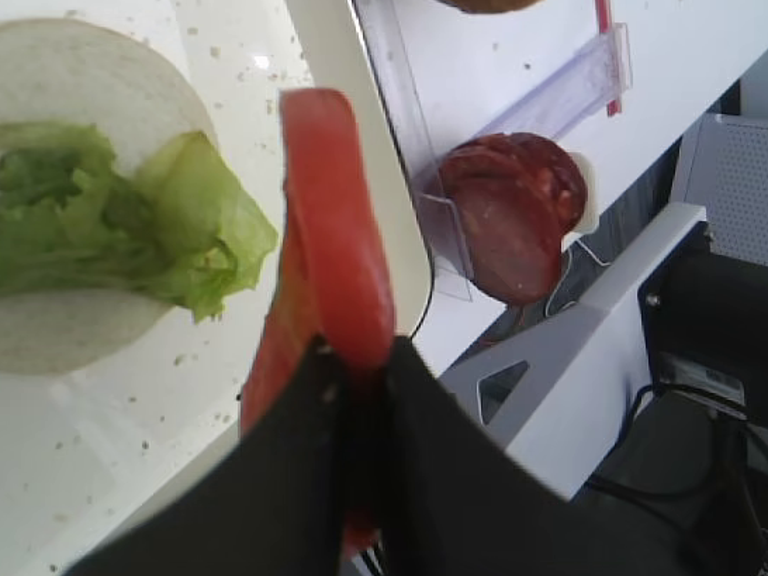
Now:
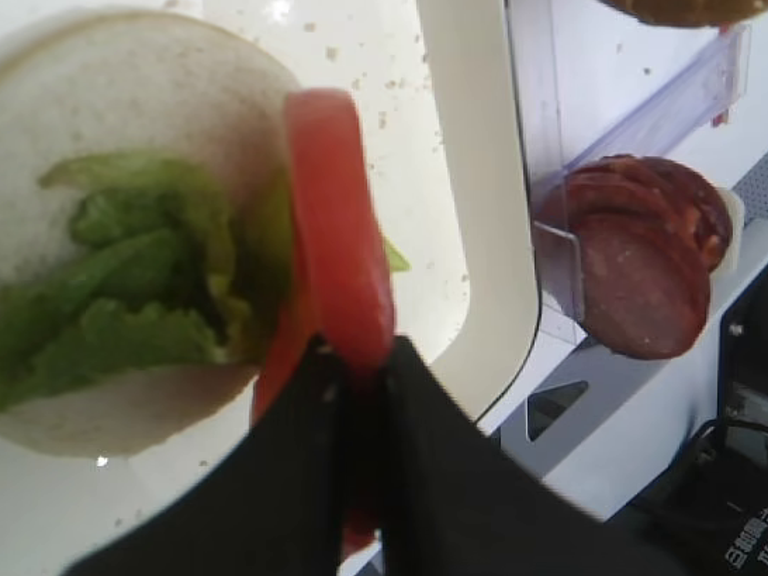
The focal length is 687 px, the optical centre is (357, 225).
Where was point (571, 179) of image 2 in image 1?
[450, 155]
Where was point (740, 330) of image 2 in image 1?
[656, 300]
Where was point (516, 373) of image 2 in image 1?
[417, 325]
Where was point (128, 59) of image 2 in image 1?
[31, 52]
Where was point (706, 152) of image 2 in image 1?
[606, 141]
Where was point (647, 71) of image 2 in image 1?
[528, 66]
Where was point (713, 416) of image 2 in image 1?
[648, 383]
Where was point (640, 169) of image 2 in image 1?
[503, 141]
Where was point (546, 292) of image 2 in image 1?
[441, 256]
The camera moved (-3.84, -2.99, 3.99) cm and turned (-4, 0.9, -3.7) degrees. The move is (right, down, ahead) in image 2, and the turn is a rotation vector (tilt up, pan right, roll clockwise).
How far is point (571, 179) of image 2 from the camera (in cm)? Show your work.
Same point in image 1: (450, 155)
Lens distortion: small
Without the rotation = (450, 155) rotated by (4, -0.9, 3.7) degrees = (446, 112)
Parallax in x = 446 − 571 = -125 px
Pixels from centre = 446 − 357 = 89 px
Depth = (focal length × move right − pixels from centre × move ahead) ÷ parallax = (687 × (-3.84) − 89 × 3.99) ÷ (-125) = (-2638.08 − 355.11) ÷ (-125) = -2993.19 ÷ (-125) = 23.9 cm
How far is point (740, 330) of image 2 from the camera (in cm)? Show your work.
Same point in image 1: (656, 300)
Lens distortion: small
Without the rotation = (656, 300) rotated by (4, -0.9, 3.7) degrees = (638, 270)
Parallax in x = 638 − 740 = -102 px
Pixels from centre = 638 − 357 = 281 px
Depth = (focal length × move right − pixels from centre × move ahead) ÷ parallax = (687 × (-3.84) − 281 × 3.99) ÷ (-102) = (-2638.08 − 1121.19) ÷ (-102) = -3759.27 ÷ (-102) = 36.9 cm
